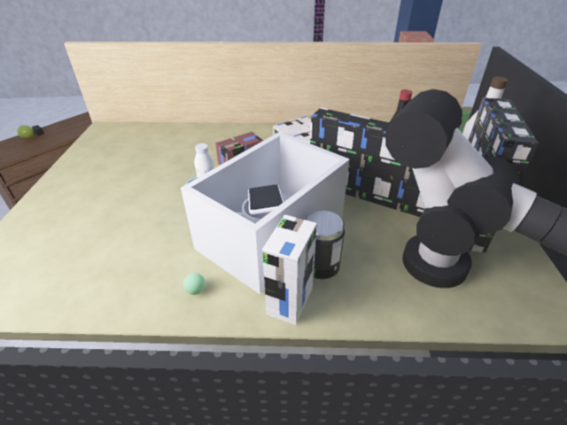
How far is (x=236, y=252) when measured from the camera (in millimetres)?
717

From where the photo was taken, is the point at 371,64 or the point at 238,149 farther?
the point at 371,64

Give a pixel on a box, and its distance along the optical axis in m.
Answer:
(289, 268), 0.596 m

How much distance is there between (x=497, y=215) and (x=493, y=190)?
0.048m

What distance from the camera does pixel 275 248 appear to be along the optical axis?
59.4cm

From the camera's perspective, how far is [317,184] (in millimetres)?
743

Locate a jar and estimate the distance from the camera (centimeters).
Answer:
(327, 243), 70.0 centimeters

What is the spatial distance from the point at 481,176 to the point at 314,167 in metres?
0.360

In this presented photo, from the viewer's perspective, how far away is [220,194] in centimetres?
81.3

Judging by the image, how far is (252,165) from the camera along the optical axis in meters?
0.861

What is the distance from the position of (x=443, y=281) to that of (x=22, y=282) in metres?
0.853

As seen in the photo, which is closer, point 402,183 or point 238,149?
point 402,183

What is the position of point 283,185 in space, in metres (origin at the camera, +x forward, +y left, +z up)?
(0.981, -0.001, 0.071)

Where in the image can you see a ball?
(194, 283)

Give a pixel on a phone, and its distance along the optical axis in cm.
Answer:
(264, 198), 78.6 cm

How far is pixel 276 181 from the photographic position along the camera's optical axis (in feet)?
3.179

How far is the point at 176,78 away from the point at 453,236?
3.287ft

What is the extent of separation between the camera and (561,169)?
0.850 meters

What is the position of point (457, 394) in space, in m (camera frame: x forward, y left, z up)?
(0.403, -0.188, -0.197)

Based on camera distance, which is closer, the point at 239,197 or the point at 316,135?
the point at 239,197

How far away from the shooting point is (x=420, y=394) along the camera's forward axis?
0.406 m
